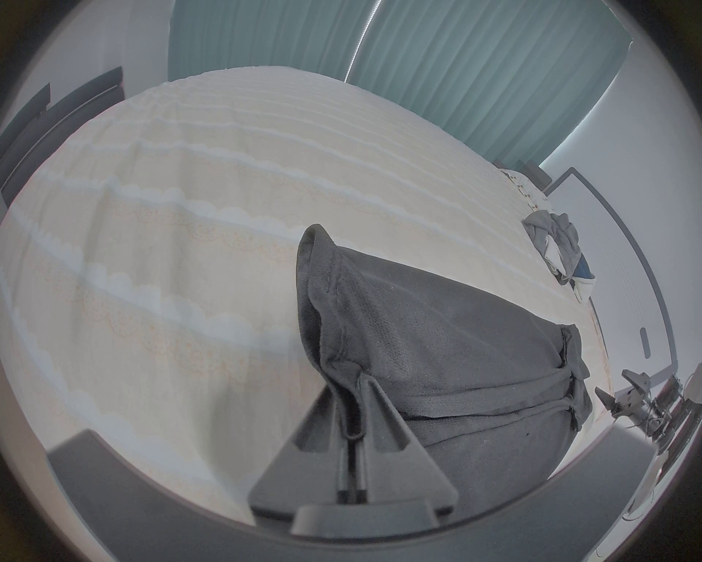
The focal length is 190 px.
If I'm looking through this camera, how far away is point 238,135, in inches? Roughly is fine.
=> 7 in
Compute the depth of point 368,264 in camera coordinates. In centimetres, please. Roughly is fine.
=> 15 cm
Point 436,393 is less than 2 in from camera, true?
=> nope
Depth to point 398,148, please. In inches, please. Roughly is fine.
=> 12 in
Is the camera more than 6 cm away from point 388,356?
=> yep
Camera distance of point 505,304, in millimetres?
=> 206 mm
